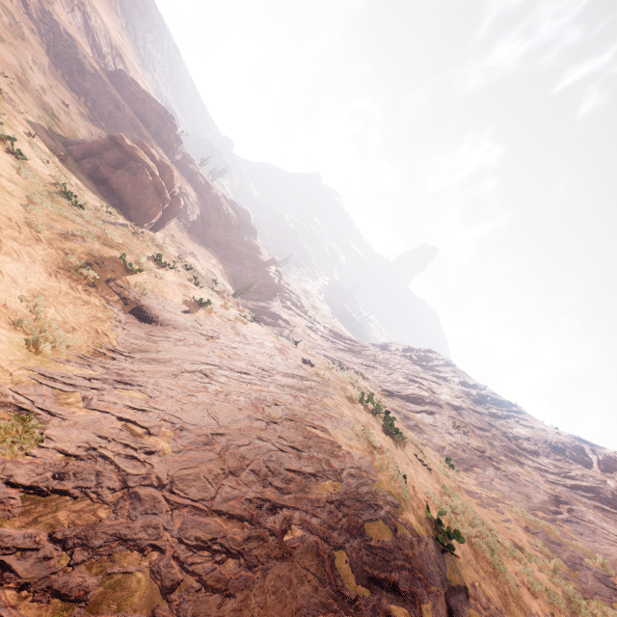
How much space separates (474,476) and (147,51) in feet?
324

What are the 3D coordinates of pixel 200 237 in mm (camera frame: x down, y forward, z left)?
(-11972, 52125, 18325)

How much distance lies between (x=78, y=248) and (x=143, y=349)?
4.46 metres

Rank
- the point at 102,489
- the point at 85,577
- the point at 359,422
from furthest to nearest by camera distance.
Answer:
the point at 359,422 → the point at 102,489 → the point at 85,577

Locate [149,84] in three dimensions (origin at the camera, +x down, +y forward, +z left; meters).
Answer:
(-50.09, 68.94, 35.44)

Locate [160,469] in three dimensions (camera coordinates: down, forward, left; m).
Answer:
(2.19, 4.18, 2.00)

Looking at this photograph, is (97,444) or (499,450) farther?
(499,450)

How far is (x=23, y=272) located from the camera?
7090mm

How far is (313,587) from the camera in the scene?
3.81m

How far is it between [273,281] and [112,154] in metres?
34.2

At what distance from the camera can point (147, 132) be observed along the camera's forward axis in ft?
150

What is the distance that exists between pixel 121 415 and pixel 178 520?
1887 millimetres

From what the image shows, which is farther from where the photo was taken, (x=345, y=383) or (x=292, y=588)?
(x=345, y=383)

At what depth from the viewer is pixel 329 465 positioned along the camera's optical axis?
5.70 meters

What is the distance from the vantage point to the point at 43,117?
22.6 m

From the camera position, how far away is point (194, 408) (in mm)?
5641

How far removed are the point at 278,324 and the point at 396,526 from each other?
116 ft

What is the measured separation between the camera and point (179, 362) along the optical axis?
736 centimetres

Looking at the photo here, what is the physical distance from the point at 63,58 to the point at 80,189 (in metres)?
34.2

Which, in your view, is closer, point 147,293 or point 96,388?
point 96,388

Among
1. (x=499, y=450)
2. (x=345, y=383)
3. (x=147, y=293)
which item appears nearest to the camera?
(x=147, y=293)

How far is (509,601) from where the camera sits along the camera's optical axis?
20.6 ft

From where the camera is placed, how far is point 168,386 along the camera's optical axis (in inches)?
238
